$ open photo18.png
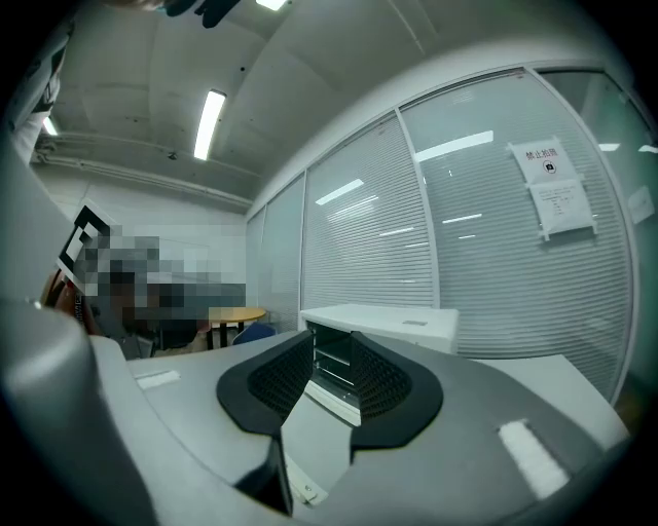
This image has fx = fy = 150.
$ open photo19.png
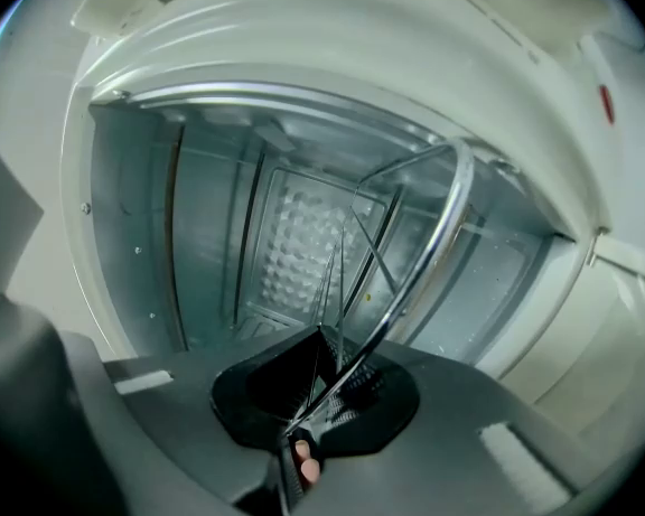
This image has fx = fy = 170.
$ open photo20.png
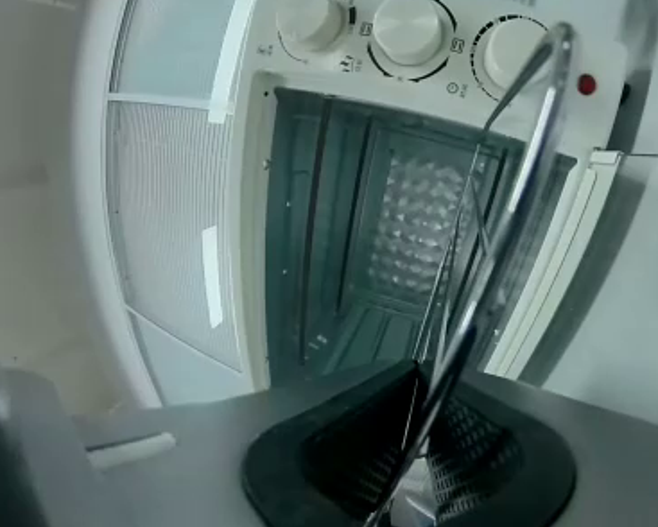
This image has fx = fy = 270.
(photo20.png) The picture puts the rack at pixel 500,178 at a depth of 0.29 metres.
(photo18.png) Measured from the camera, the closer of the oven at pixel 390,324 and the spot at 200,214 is the oven at pixel 390,324.
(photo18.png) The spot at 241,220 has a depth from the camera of 3.05 metres.
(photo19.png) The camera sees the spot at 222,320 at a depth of 0.28 metres.
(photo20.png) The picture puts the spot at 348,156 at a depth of 0.34 metres.
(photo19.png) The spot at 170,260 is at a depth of 0.12 metres.
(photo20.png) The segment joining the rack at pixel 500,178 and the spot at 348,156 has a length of 0.21 metres.
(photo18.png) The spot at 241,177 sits 2.94 metres from the camera.
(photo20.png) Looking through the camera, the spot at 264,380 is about 0.31 metres away.
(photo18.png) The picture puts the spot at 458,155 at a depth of 0.58 metres.
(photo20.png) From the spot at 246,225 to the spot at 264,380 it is 0.18 metres.
